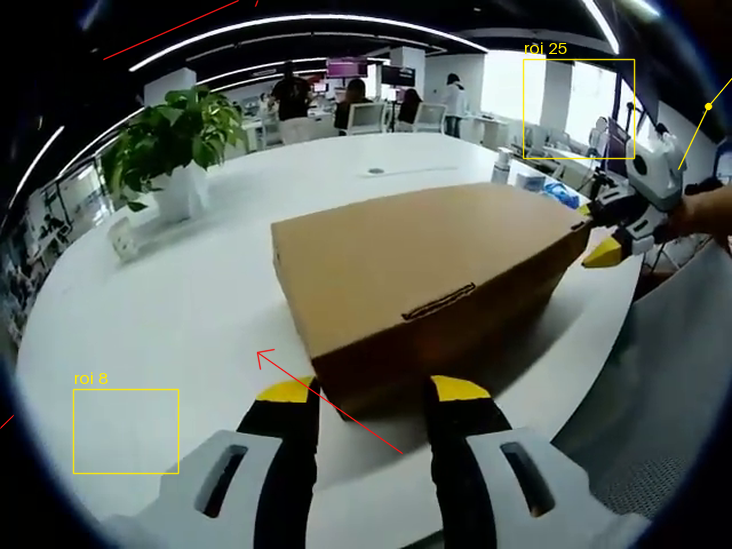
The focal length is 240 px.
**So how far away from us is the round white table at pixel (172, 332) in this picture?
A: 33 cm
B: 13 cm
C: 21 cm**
C

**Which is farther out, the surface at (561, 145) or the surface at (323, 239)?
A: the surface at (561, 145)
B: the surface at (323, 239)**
A

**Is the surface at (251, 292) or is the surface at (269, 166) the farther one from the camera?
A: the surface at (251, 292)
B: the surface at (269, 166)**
B

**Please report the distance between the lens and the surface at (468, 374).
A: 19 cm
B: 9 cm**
A

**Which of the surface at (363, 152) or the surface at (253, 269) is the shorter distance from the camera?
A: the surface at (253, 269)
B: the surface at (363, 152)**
A

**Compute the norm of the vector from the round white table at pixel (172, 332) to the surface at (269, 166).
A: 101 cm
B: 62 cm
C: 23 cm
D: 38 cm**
B

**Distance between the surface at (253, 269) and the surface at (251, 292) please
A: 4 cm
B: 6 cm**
A

